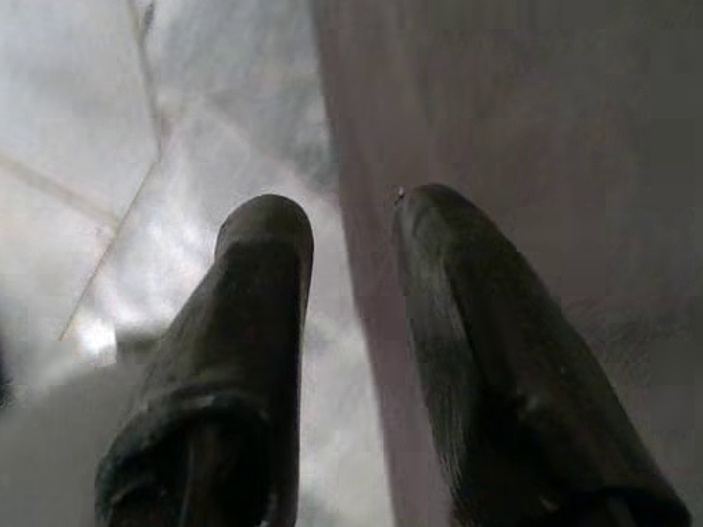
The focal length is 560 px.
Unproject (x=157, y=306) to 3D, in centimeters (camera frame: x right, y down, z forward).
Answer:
(-21.0, 4.7, 60.4)

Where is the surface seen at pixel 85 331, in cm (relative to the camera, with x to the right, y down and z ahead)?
(-28.5, 7.3, 59.5)

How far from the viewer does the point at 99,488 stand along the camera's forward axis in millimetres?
71

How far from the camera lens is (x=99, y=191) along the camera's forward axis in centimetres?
58.3

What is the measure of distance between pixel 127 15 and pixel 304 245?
1.895ft

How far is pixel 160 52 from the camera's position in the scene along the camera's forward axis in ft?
1.866

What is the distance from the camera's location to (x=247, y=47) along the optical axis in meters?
0.574

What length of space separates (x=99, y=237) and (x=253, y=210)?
561 mm

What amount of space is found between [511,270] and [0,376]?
65.7cm

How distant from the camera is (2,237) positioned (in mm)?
575

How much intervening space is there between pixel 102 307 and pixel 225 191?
18.3cm

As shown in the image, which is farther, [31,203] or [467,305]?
[31,203]

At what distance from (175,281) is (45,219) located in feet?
0.486

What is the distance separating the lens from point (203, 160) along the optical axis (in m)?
0.589

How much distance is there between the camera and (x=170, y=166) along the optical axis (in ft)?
1.926

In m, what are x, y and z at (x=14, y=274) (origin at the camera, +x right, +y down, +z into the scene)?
(-0.354, 0.012, 0.582)

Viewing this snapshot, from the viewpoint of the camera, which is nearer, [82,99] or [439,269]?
[439,269]

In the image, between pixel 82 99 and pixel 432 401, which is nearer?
pixel 432 401

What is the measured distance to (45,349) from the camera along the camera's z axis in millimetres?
591

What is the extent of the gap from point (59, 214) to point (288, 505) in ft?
1.958

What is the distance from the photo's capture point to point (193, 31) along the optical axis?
569 millimetres
